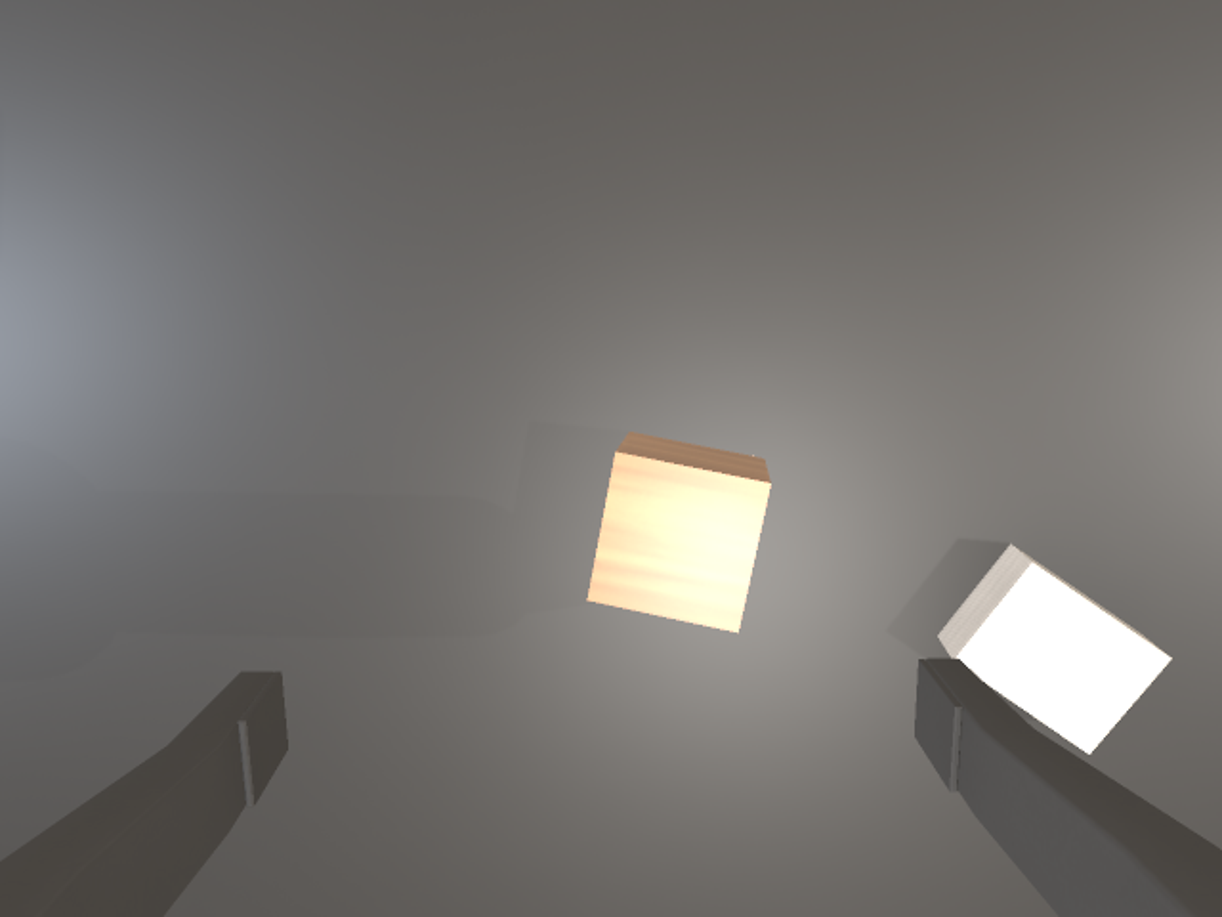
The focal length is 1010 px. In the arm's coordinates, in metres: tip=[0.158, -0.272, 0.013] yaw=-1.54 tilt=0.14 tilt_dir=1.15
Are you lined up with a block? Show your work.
Block: pixel (1053, 650)
Going straight down, the gripper lands at: (638, 581)
Gap right in the picture ≈ 0.086 m
Gap up in the picture ≈ -0.008 m
Picture right, in the arm's axes = (cos(yaw), sin(yaw)) = (cos(-1.54), sin(-1.54)) = (0.031, -1.000)
Picture up, in the arm's axes = (-sin(yaw), cos(yaw)) = (1.000, 0.031)
Move = gap right * picture right + gap up * picture up = 0.086 * (0.031, -1.000) + (-0.008) * (1.000, 0.031) = (-0.005, -0.086) m
Target = tip + move = (0.158, -0.272) + (-0.005, -0.086) = (0.153, -0.358) m
Length of the move = sqrt((-0.005)^2 + (-0.086)^2) = 0.086 m
Lined up (within 0.02 m)? 0.086 >= 0.02, so no
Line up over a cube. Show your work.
Cube: pixel (680, 532)
Going straight down, the gripper lands at: (638, 581)
Gap right in the picture ≈ 0.011 m
Gap up in the picture ≈ 0.019 m
Picture right, in the arm's axes = (cos(yaw), sin(yaw)) = (cos(-1.54), sin(-1.54)) = (0.031, -1.000)
Picture up, in the arm's axes = (-sin(yaw), cos(yaw)) = (1.000, 0.031)
Move = gap right * picture right + gap up * picture up = 0.011 * (0.031, -1.000) + 0.019 * (1.000, 0.031) = (0.019, -0.010) m
Target = tip + move = (0.158, -0.272) + (0.019, -0.010) = (0.177, -0.282) m
Length of the move = sqrt(0.019^2 + (-0.010)^2) = 0.021 m
Lined up to begin with (within 0.02 m)? 0.021 >= 0.02, so no
